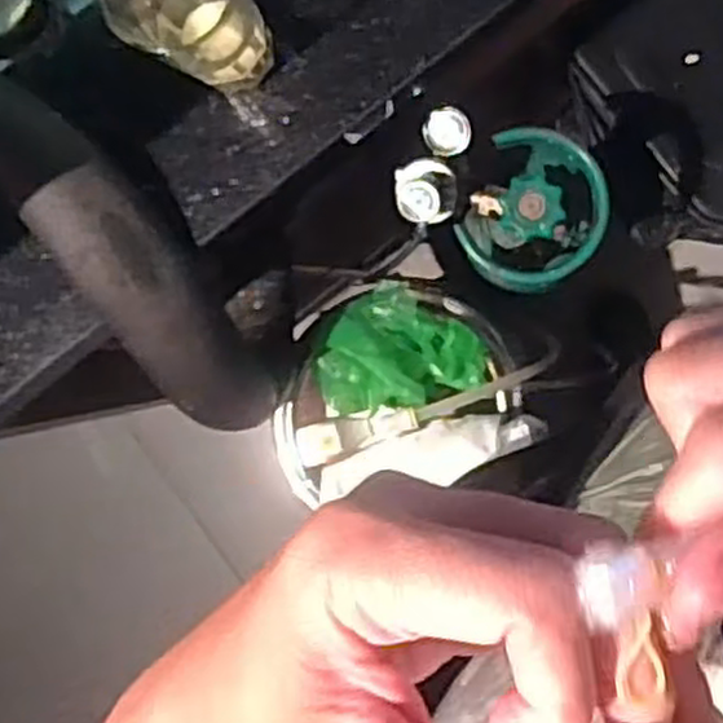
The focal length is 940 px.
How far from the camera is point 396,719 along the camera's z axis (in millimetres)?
217

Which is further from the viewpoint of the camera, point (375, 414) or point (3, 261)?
point (375, 414)

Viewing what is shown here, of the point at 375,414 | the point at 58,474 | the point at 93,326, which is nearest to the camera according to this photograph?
the point at 93,326

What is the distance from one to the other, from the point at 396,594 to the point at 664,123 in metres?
0.909

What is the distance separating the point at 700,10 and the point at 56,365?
73.4cm

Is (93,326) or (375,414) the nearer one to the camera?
(93,326)

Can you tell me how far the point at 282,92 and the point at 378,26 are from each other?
0.282 feet

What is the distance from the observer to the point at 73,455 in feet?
5.050

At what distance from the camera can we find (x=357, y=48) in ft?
2.202

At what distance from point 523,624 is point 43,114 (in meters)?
0.597

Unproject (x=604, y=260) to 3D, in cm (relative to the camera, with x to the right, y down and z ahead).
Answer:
(33.3, -13.7, 124.5)

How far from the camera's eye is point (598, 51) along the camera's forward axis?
97.8cm

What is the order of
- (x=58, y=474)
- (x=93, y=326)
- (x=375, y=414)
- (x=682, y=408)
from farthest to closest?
(x=58, y=474) > (x=375, y=414) > (x=93, y=326) > (x=682, y=408)

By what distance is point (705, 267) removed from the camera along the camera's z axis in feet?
4.456

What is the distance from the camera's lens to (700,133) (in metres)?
0.986

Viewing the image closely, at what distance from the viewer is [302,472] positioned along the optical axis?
914 millimetres

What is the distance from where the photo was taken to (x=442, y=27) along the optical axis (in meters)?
0.667

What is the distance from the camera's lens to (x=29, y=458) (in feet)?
5.038

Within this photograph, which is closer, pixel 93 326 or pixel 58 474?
pixel 93 326

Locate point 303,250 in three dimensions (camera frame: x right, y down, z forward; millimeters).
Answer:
(-83, -167, 1400)

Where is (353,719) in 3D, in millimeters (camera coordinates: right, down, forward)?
(0, 74, 214)

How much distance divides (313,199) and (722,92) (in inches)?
24.88

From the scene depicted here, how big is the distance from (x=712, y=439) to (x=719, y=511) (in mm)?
14
